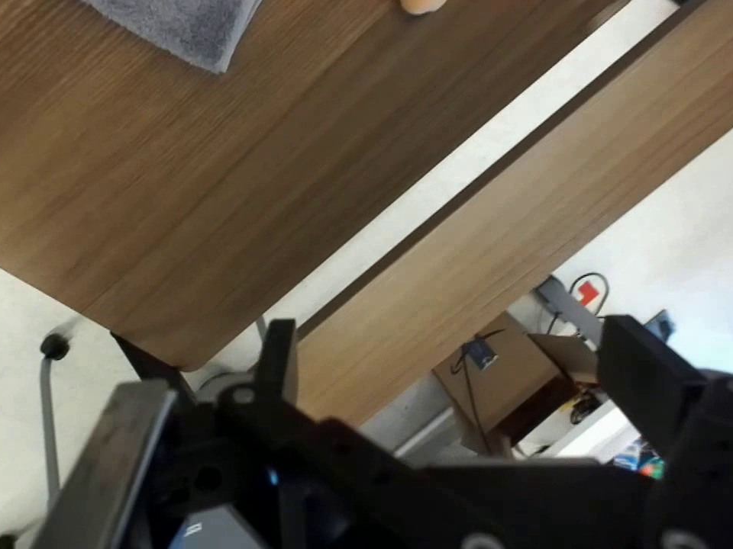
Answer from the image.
estimated depth of the spot at (638, 82):
46.5cm
estimated depth of the spot at (203, 419):
11.8cm
estimated depth of the spot at (258, 120):
48.8cm
estimated depth of the spot at (714, 94):
49.7cm
estimated depth of the spot at (115, 29):
41.3cm
estimated depth of the spot at (127, 209):
49.0cm
